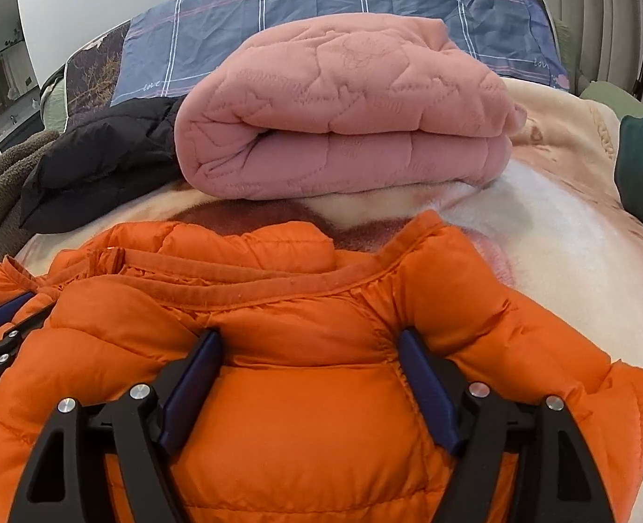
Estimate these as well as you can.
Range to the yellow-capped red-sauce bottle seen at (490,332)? I can't spot any yellow-capped red-sauce bottle.
